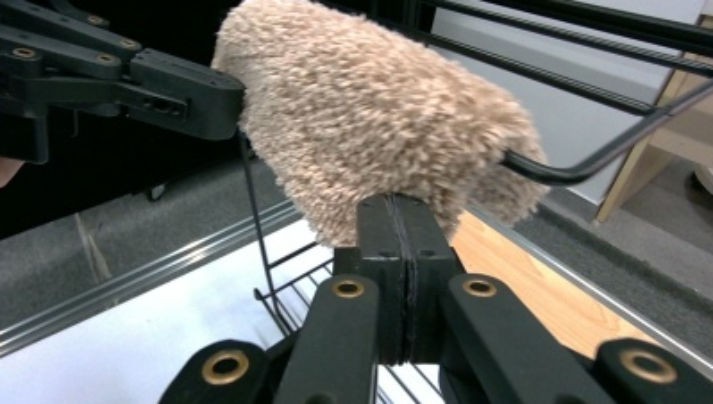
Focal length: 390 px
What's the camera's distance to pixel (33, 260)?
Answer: About 1234mm
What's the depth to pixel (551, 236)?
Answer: About 1296mm
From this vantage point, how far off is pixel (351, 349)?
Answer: About 53mm
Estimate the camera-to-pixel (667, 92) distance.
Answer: About 1042mm
